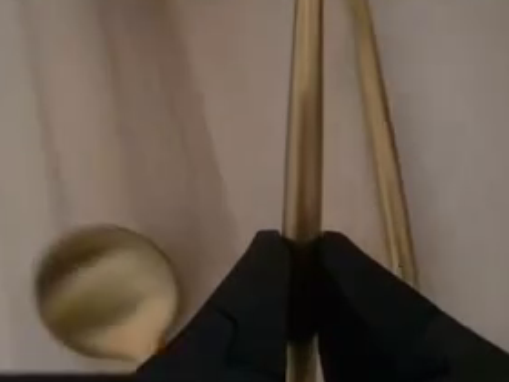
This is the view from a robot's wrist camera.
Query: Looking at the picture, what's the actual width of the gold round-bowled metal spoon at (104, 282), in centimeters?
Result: roughly 3.9 cm
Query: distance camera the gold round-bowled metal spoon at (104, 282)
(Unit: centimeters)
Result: 16.1 cm, roughly.
